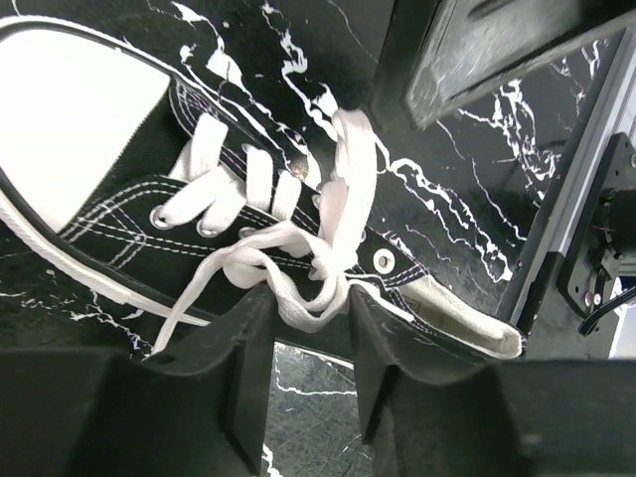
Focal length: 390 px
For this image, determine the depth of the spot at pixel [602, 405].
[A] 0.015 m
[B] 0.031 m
B
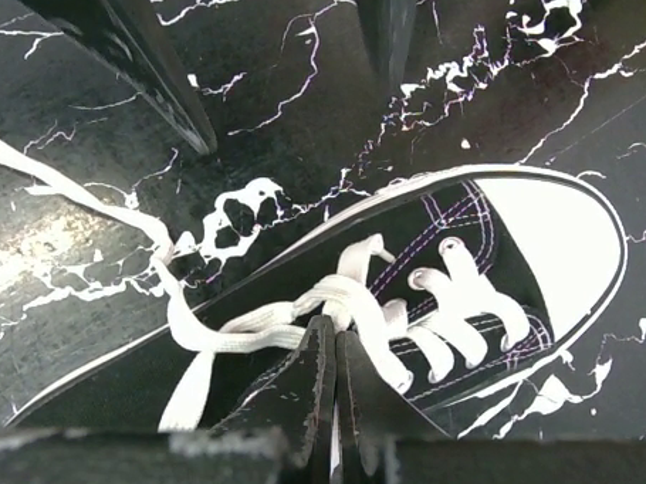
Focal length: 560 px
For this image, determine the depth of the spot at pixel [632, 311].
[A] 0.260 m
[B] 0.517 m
A
